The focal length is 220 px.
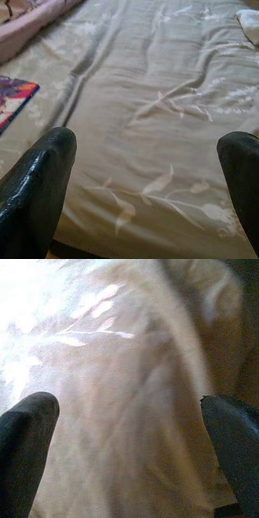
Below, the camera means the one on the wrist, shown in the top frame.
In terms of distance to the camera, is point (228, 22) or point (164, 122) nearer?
point (164, 122)

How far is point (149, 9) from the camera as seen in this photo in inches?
28.05

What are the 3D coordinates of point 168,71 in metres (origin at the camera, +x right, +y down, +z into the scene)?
(0.095, -0.141, 0.529)

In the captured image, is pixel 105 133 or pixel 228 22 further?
pixel 228 22

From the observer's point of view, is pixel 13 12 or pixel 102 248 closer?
pixel 102 248

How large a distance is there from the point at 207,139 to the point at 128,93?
0.651 ft

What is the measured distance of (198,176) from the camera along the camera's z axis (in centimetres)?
35.6

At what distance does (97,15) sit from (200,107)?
19.43 inches

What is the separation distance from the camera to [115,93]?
0.495 m

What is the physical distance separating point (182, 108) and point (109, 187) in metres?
0.219

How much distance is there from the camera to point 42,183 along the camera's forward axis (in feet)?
0.211

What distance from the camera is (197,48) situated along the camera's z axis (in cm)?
57.7

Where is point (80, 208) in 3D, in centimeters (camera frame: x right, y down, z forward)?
(-8.2, 13.0, 35.6)

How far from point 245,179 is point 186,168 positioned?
295 millimetres

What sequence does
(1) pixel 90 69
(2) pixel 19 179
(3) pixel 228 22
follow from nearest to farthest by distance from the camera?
(2) pixel 19 179, (1) pixel 90 69, (3) pixel 228 22

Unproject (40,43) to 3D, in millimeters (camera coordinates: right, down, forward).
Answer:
(-265, -256, 639)

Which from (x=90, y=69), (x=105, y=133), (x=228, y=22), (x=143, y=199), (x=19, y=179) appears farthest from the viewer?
(x=228, y=22)

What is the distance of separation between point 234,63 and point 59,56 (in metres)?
0.461

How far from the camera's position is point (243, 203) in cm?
8.1

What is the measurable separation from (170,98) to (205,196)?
0.723 feet

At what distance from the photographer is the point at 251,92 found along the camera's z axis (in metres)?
0.469

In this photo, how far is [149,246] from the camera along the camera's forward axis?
13.30 inches

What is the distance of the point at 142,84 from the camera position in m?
0.507
